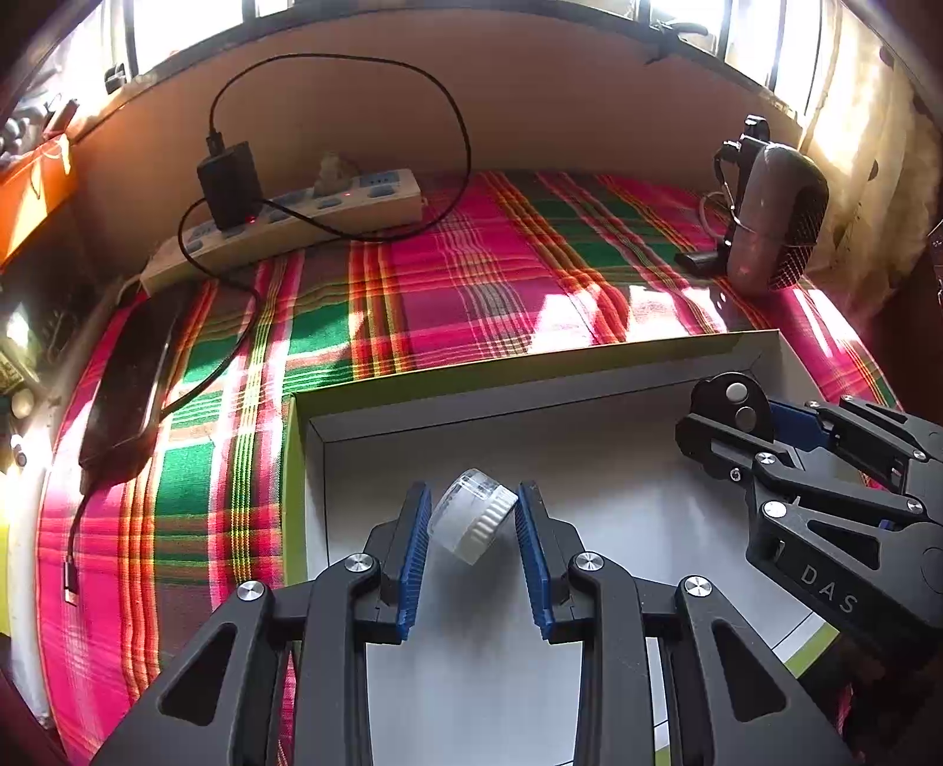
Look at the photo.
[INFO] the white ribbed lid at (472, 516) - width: 18 millimeters
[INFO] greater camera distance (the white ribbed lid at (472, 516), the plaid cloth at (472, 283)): The plaid cloth
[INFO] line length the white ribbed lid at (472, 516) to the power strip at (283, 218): 255 millimeters
